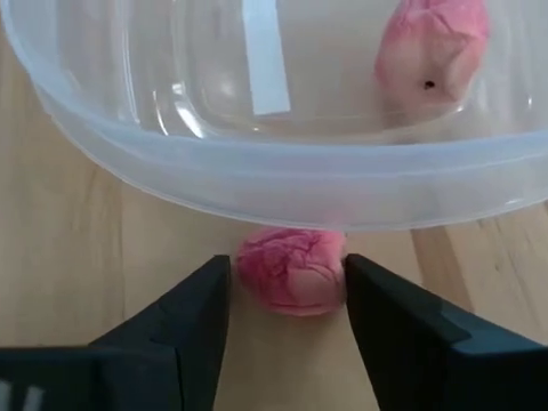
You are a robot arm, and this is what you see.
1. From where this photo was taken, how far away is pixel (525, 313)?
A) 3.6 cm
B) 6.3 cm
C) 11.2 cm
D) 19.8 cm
C
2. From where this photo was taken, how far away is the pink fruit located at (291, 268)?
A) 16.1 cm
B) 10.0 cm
B
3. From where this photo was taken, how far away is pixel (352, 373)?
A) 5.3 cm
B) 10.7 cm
B
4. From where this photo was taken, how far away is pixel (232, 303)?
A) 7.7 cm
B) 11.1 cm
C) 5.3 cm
B
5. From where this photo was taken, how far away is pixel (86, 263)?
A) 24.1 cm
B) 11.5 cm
B
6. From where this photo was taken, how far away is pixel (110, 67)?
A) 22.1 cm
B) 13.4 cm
B
